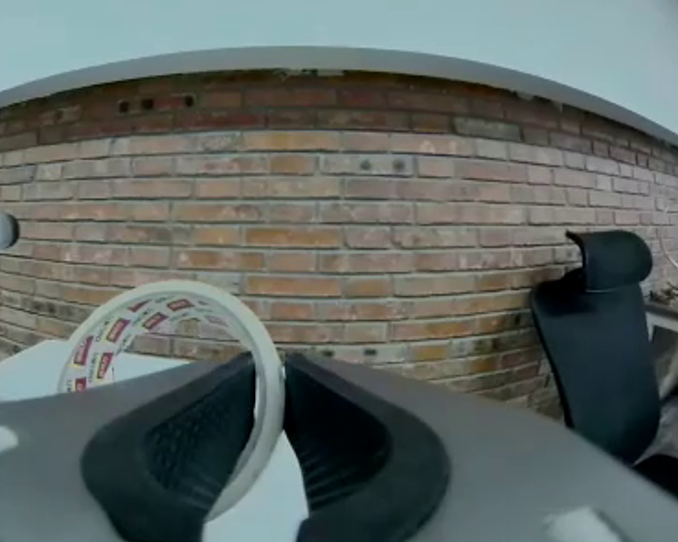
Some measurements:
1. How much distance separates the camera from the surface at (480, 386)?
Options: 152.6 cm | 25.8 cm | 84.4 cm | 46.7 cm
84.4 cm
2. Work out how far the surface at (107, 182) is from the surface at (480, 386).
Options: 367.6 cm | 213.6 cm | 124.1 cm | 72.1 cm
124.1 cm
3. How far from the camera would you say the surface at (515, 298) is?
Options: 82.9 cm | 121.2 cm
82.9 cm
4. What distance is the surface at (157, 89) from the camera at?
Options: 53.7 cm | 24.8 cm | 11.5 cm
53.7 cm
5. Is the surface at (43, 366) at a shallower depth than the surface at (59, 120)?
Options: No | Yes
Yes
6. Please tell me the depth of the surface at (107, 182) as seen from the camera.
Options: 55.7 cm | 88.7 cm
55.7 cm
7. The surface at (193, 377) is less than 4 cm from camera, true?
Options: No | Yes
No
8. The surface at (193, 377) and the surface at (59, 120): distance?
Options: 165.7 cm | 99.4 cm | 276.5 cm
99.4 cm
